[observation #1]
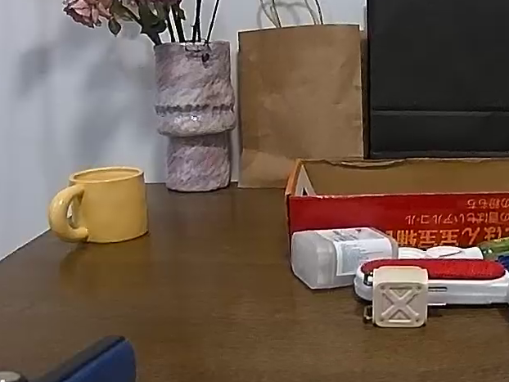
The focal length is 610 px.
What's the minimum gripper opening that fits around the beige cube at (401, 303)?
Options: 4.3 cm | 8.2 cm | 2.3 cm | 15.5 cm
4.3 cm
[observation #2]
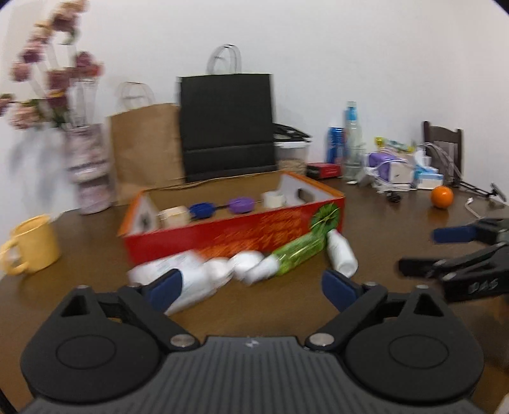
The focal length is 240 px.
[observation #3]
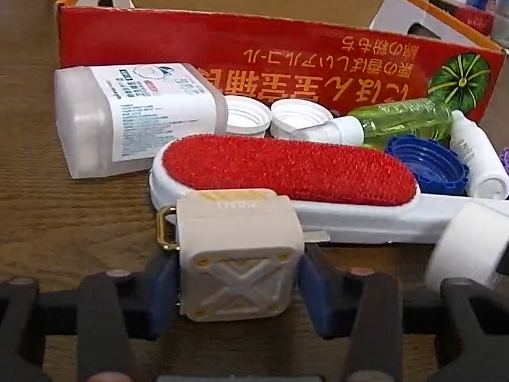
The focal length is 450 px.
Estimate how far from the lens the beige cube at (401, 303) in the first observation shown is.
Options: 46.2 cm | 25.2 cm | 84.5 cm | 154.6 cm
46.2 cm
